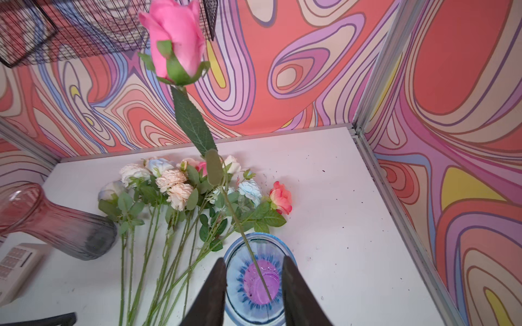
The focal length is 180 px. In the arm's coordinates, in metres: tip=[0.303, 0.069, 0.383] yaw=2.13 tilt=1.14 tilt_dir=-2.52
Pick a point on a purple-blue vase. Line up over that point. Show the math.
Purple-blue vase: at (268, 236)
Spot straight below the gripper: (272, 303)
Offset right in the image ≈ 0.006 m, ignoring height (the point only appears left of the landing spot because of the viewpoint)
Offset up in the image ≈ 0.061 m
Image right, in the arm's axes = (cos(yaw), sin(yaw)) = (cos(2.13), sin(2.13)) = (-0.531, 0.848)
Image up, in the arm's axes = (-sin(yaw), cos(yaw)) = (-0.848, -0.531)
Move = offset right × image right + offset up × image up = 0.006 × (-0.531, 0.848) + 0.061 × (-0.848, -0.531) = (-0.055, -0.027) m
New position = tip + move = (0.303, 0.069) + (-0.055, -0.027) = (0.248, 0.042) m
Distance to move = √((-0.055)² + (-0.027)²) = 0.061 m
Lined up before the move (within 0.02 m)? 0.061 ≥ 0.02, so no
